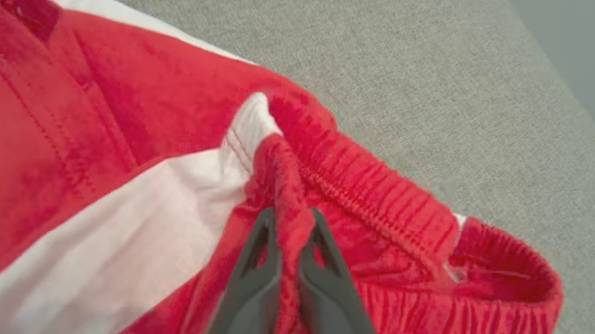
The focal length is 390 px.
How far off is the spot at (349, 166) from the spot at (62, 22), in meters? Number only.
0.116
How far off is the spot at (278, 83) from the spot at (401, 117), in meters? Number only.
0.071
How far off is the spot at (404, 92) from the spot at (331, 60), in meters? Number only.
0.041
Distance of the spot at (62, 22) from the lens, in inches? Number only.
5.5
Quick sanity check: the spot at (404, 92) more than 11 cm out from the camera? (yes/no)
Yes.
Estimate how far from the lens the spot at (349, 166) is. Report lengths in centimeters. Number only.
12.2
